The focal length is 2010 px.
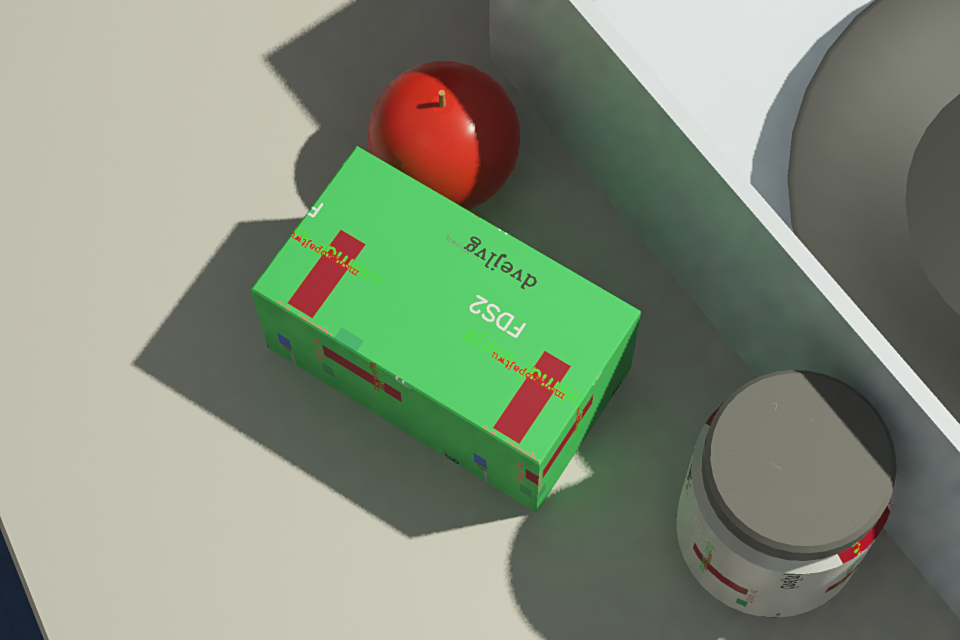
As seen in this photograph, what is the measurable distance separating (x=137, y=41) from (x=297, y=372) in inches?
6.87

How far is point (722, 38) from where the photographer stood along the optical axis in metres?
0.889

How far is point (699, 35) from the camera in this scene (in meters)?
0.890

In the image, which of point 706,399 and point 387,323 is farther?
point 706,399

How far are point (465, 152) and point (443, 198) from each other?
0.100 ft

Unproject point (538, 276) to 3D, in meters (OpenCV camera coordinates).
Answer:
(0.023, -0.017, 0.780)

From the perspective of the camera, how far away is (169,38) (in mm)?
895

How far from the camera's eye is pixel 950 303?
838mm

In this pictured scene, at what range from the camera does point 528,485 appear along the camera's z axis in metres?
0.785

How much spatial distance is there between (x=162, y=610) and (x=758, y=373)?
0.855 ft

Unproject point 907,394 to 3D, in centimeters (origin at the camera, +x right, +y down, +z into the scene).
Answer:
(15.0, 2.6, 70.6)

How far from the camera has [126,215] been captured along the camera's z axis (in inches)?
33.99

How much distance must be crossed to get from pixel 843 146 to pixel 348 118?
8.43 inches

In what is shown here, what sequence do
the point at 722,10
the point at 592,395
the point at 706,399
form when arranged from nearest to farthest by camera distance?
the point at 592,395, the point at 706,399, the point at 722,10

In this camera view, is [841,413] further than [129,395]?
No

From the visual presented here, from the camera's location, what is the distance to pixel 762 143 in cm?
87.0

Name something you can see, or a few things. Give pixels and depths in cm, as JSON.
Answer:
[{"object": "jar", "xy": [785, 493], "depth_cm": 71.7}]

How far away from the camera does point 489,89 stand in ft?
2.708
